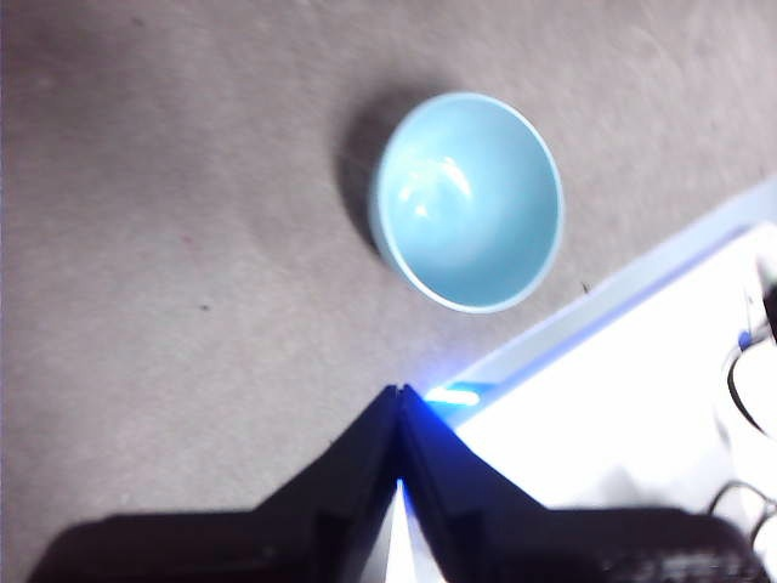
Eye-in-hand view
Along the approach axis only, how far from the fingertips to the blue bowl @ (468,199)? Give it in inches. Leave out the unit. -> 9.8
In which direction and by how much should the end effector translate sideways to align with the blue bowl @ (468,199)? Give it in inches. Leave out the unit. Use signs: + is right. -> 1.8
